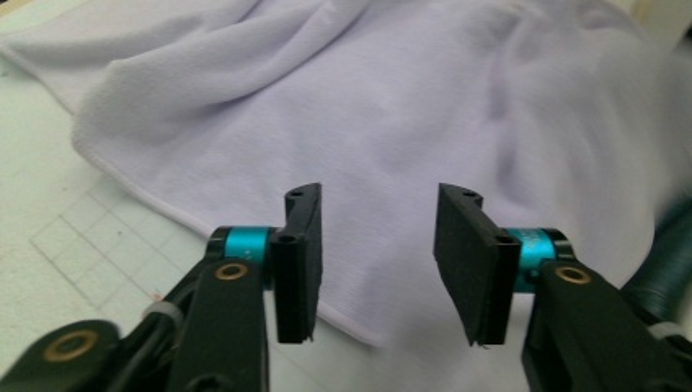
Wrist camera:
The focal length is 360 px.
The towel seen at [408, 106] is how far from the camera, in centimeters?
The camera is 24.5 centimeters from the towel seen at [408, 106].
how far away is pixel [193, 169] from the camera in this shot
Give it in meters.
The camera is 0.231 meters from pixel [193, 169].
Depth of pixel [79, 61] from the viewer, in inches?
I'd say 11.8 inches.
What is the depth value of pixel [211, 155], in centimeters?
Somewhere near 23.6 centimeters.
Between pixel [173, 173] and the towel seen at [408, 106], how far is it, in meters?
Straight line: 0.163 meters.
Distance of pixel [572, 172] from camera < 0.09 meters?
no
